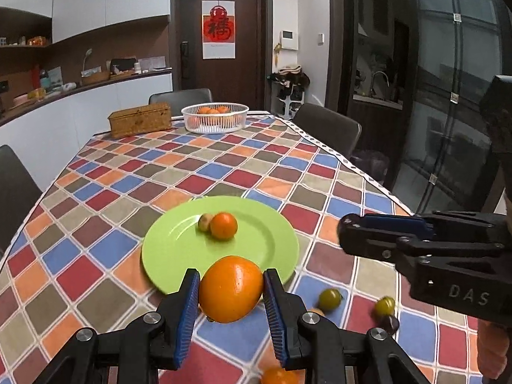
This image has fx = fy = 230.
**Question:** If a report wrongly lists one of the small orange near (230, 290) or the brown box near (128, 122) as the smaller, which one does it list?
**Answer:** The brown box

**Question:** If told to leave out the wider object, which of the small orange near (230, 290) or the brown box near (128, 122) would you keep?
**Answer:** The small orange

